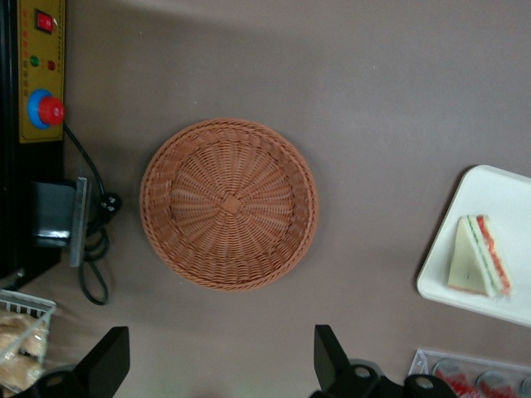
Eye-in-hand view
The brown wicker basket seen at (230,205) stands 5.4 centimeters high.
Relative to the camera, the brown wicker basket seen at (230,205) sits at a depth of 56.1 centimeters.
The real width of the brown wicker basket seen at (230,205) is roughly 28.5 centimeters.
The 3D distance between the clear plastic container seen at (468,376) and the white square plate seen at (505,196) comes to 37.8 centimeters.
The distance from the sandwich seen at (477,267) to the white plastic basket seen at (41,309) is 81.4 centimeters.
